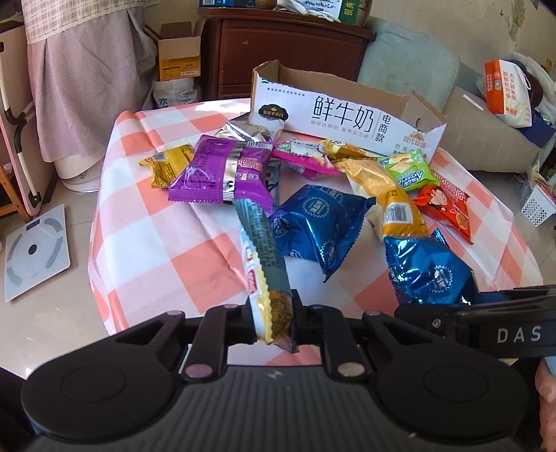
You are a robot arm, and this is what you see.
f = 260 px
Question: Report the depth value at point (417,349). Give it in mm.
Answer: 63 millimetres

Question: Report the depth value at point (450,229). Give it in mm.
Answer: 274 millimetres

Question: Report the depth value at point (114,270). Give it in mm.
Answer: 193 millimetres

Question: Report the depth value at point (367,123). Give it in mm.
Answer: 317 millimetres

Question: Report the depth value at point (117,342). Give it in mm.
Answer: 64 millimetres

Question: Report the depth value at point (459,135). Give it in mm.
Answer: 603 millimetres

